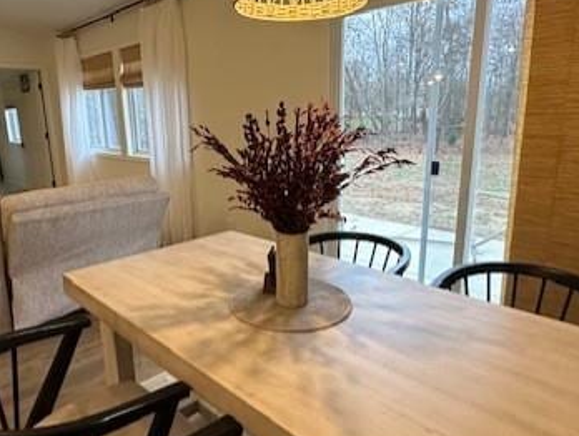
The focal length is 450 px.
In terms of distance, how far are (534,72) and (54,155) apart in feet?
21.3

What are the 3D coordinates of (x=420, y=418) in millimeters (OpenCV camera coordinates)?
(220, 343, 785)

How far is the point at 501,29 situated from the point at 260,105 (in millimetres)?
1740

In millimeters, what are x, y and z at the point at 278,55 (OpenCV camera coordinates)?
(-92, -1172, 3224)

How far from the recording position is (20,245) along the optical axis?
2.24 m

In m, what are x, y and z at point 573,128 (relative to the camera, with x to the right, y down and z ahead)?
(1.19, -0.38, 1.98)

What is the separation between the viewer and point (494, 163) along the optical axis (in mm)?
2399

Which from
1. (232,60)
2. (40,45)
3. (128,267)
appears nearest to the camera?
(128,267)

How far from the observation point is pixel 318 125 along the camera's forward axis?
3.55ft

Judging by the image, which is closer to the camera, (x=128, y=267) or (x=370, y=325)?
(x=370, y=325)

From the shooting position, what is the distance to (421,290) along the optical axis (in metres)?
1.35

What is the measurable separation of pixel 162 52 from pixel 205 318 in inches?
146

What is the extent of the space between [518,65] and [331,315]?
1764 millimetres

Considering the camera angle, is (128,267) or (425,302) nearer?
(425,302)

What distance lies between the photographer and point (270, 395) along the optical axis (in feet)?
2.77

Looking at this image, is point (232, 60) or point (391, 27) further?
point (232, 60)

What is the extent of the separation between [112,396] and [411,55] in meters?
2.36

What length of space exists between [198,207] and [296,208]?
3.33 metres

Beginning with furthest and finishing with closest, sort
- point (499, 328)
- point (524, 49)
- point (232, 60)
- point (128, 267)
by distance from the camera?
point (232, 60) > point (524, 49) > point (128, 267) > point (499, 328)

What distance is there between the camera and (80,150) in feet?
19.4

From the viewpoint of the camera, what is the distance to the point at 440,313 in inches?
46.5

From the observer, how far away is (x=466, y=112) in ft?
7.91

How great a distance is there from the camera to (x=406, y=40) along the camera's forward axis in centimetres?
267
